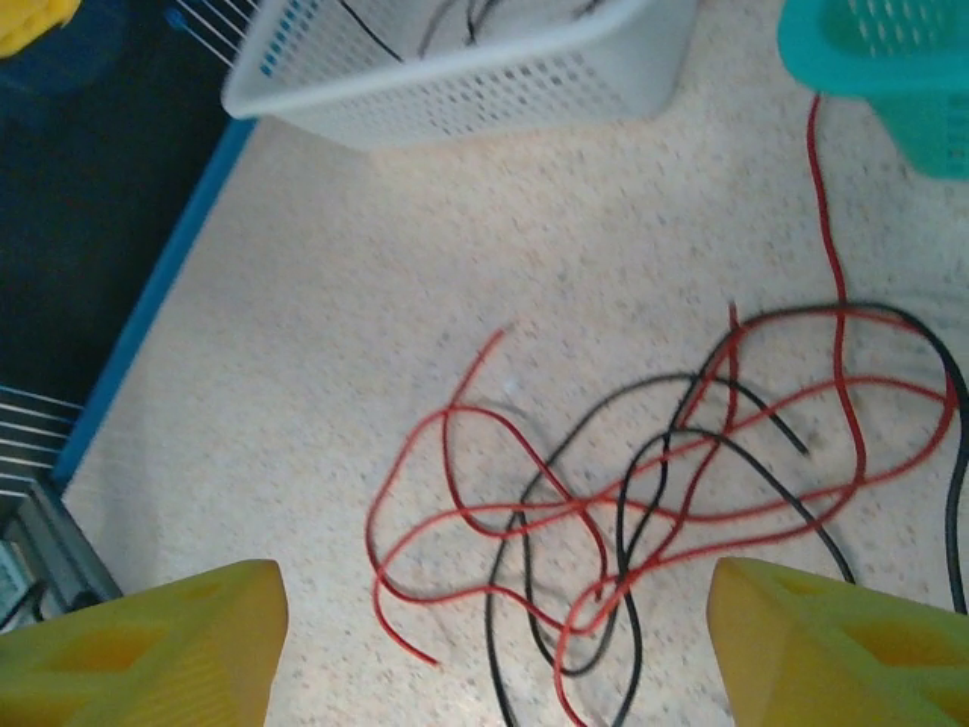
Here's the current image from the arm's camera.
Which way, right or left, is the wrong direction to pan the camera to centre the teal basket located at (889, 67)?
left
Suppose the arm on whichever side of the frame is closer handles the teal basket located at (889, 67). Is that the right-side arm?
yes
